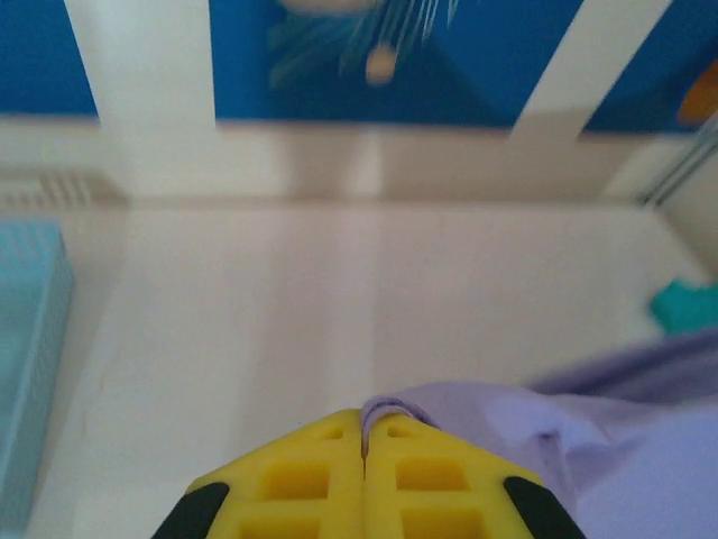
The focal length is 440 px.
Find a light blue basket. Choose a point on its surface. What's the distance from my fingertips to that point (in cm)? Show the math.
Where the fingertips would meet: pixel (367, 433), depth ~ 9.4 cm
Light blue basket: pixel (34, 381), depth ~ 37.6 cm
Ahead = object depth - fingertip depth = 37.6 - 9.4 = 28.2 cm
Right of the fingertips ~ -28.2 cm
Down from the fingertips ~ 6.2 cm
Distance = sqrt(ahead**2 + right**2 + down**2) = sqrt(28.2**2 + (-28.2)**2 + 6.2**2) = 40.4 cm
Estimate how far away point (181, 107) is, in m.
0.497
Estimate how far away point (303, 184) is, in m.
0.635
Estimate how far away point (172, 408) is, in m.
0.444
